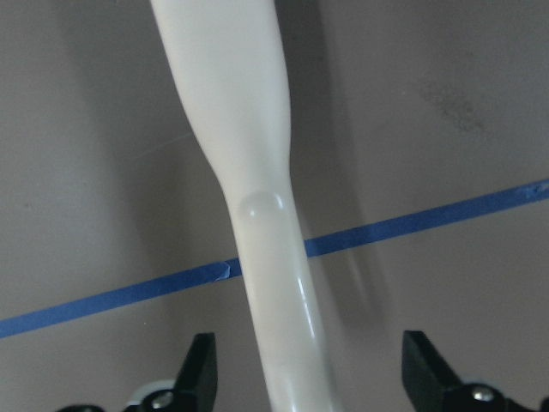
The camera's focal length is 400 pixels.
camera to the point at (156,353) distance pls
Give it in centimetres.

21.8

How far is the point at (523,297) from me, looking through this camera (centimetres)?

20.7

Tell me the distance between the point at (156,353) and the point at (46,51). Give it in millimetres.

160

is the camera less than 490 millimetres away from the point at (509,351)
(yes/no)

yes

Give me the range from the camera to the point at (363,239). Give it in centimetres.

19.9

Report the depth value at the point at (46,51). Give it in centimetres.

17.9

